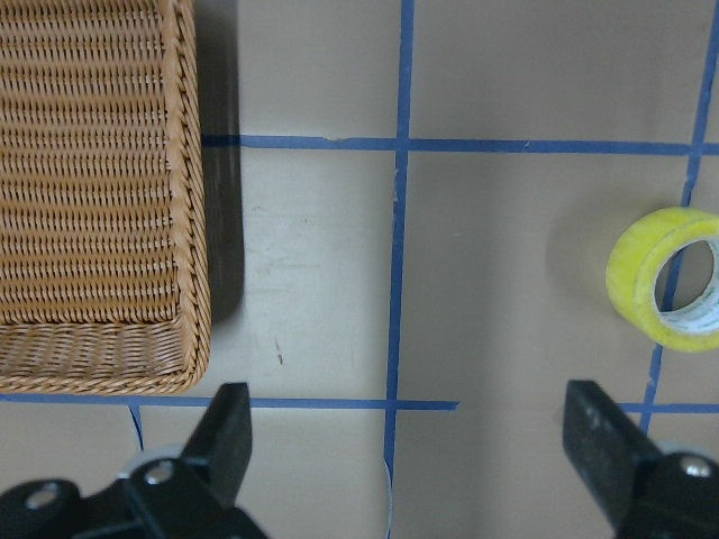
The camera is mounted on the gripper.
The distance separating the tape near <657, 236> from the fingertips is 33 cm.
